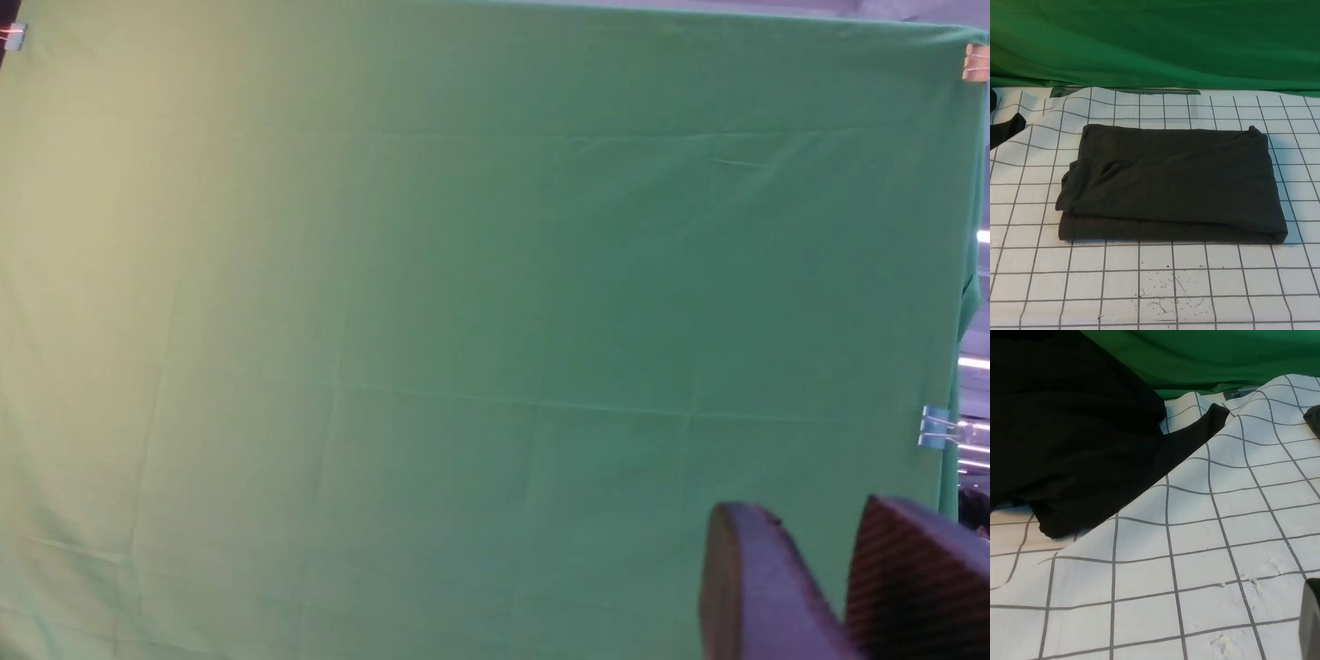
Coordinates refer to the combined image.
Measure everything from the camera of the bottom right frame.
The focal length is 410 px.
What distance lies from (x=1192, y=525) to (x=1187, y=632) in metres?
0.113

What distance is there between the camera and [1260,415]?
19.19 inches

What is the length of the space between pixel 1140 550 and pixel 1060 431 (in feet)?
0.418

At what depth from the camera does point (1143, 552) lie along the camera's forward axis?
1.128ft

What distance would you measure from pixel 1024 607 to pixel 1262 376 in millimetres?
469

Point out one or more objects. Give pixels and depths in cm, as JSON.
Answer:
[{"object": "tablecloth", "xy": [1205, 559], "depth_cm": 32.9}]

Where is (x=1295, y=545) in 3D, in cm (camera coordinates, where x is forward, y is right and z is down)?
(32.8, 11.3, 4.1)

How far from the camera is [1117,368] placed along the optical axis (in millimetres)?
486

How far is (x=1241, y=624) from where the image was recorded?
0.894 feet

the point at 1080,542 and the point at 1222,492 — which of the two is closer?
the point at 1080,542

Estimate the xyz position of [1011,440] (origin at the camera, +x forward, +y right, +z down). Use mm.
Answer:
(372, -125, -48)

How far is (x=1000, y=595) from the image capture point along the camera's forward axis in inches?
11.86

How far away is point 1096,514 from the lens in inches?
14.12

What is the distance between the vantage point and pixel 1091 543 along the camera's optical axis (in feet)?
1.112

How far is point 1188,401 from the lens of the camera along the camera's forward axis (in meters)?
0.550

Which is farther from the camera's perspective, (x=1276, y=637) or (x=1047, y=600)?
(x=1047, y=600)

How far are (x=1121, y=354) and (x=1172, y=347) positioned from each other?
0.075m

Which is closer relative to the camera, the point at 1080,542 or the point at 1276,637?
the point at 1276,637
